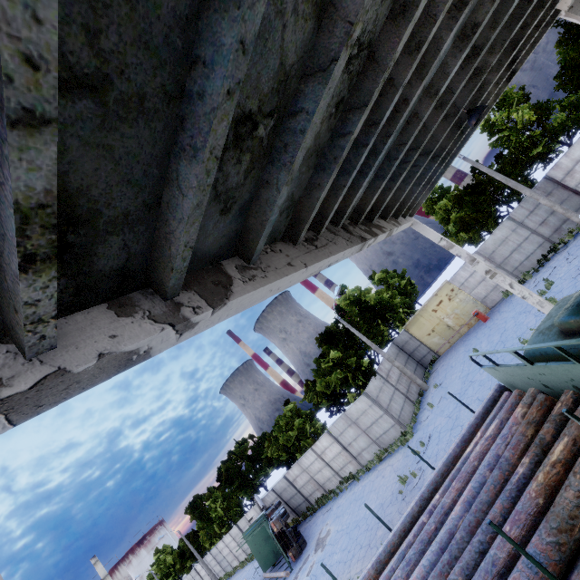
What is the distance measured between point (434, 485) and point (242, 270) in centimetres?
569

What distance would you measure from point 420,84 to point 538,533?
21.2ft

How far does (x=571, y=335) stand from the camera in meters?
4.99

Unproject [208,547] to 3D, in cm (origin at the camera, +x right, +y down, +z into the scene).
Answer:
(-1417, 4504, 5066)

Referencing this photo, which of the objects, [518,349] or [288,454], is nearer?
[518,349]

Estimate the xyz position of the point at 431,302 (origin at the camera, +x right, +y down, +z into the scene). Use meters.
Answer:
(12.12, 1.05, 24.78)

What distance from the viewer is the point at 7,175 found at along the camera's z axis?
113cm

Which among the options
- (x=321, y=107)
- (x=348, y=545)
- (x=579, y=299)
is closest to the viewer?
(x=321, y=107)

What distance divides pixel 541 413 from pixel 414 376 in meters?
19.9

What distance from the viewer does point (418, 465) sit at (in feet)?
50.1

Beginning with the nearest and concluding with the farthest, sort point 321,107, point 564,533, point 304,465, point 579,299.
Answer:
point 321,107 → point 564,533 → point 579,299 → point 304,465

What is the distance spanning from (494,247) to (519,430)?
21.1m

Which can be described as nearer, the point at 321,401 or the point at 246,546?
the point at 321,401

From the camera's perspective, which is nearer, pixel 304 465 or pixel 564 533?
pixel 564 533

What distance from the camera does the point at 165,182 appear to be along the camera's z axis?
2.11m

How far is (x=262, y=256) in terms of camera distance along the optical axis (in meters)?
3.91

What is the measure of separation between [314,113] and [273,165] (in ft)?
2.05

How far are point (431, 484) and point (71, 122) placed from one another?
289 inches

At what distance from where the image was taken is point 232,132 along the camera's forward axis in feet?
7.75

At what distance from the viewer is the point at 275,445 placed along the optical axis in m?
29.8

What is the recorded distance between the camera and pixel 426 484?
574 cm

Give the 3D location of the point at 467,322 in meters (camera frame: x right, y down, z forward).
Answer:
(13.58, 2.47, 22.23)

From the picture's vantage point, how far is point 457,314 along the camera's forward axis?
24.0 metres
